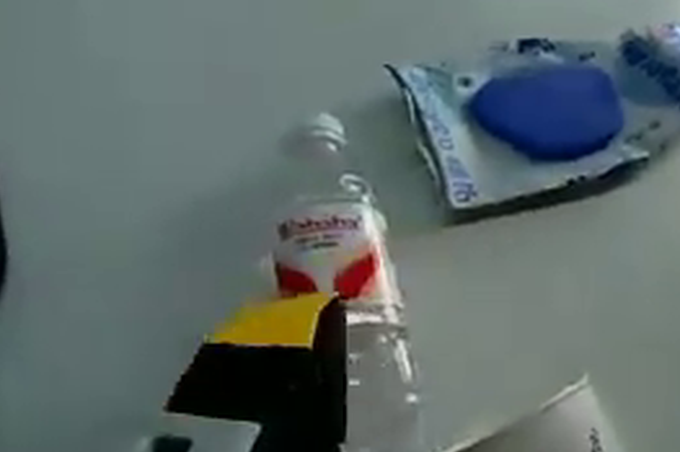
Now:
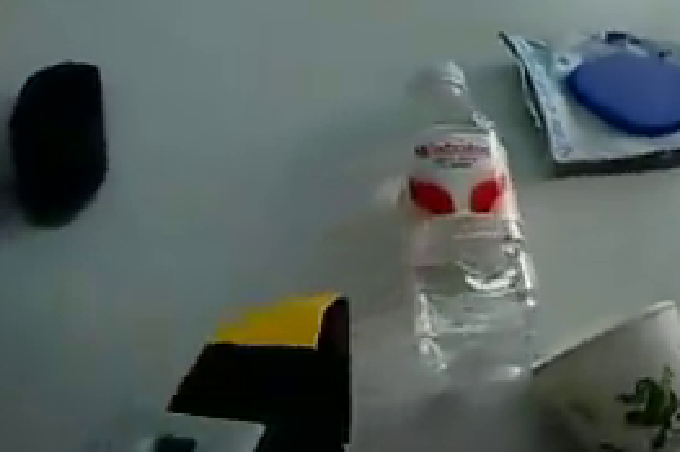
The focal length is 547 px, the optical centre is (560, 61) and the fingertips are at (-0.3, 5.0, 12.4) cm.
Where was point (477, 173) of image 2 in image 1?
[344, 253]
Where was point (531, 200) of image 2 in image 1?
[425, 259]
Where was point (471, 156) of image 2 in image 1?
[337, 232]
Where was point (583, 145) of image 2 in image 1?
[487, 183]
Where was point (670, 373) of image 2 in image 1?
out of view
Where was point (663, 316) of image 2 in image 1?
[569, 402]
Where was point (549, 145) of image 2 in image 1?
[445, 190]
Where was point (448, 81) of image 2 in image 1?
[322, 136]
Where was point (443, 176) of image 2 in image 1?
[305, 260]
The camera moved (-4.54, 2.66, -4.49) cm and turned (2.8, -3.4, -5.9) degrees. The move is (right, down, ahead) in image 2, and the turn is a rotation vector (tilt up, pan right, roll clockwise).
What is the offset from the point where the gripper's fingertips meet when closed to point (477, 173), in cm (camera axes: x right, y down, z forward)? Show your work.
In image 1: (344, 253)
Lens distortion: too large to triangulate
Depth ≈ 24.5 cm
Right of the camera = (x - centre x) · depth / focal length = (477 - 560) · 24.5 / 547 = -3.7 cm
Down from the camera = (y - centre y) · depth / focal length = (173 - 61) · 24.5 / 547 = 5.0 cm
Offset = (right, down, depth) - fingertips = (-3.7, 5.0, 24.5) - (-0.3, 5.0, 12.4) = (-3.4, 0.0, 12.1) cm
If I closed now, would that point be between the fingertips? no
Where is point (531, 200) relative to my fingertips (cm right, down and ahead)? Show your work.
In image 1: (425, 259)
Lens distortion: too large to triangulate
Depth ≈ 31.1 cm
Right of the camera ≈ -1.7 cm
Down from the camera ≈ 8.1 cm
Offset = (right, down, depth) - fingertips = (-1.7, 8.1, 31.1) - (-0.3, 5.0, 12.4) = (-1.4, 3.1, 18.7) cm
If I closed now, would that point be between the fingertips? no
